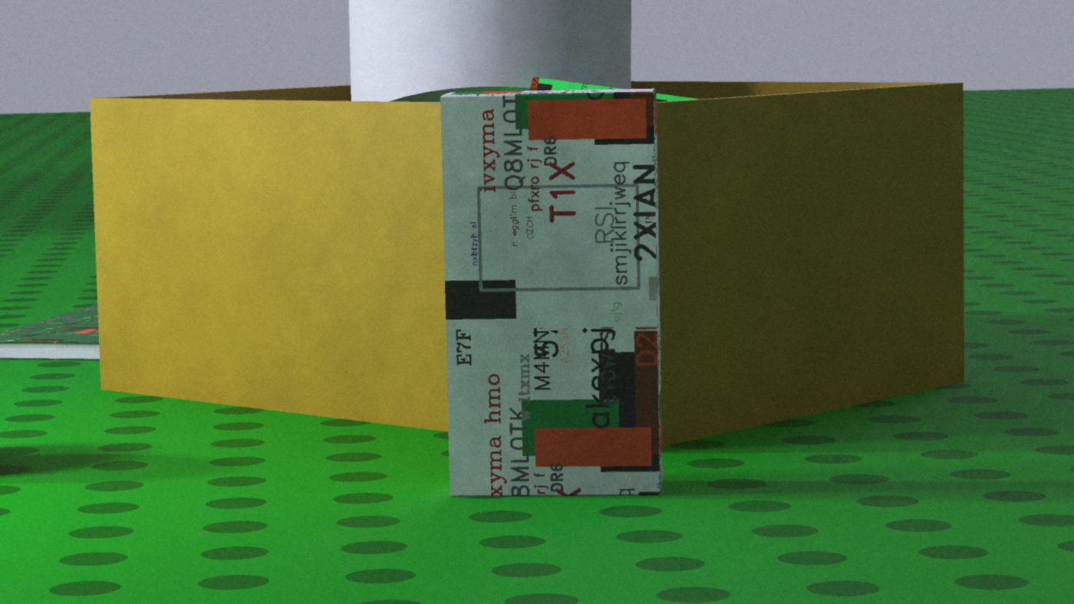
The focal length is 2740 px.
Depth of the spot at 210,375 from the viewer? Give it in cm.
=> 153 cm.
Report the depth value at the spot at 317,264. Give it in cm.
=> 147 cm.
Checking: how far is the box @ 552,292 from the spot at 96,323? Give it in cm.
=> 69 cm.
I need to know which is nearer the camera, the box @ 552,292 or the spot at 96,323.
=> The box @ 552,292.
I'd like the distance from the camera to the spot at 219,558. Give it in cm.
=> 110 cm.
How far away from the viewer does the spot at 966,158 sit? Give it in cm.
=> 366 cm.
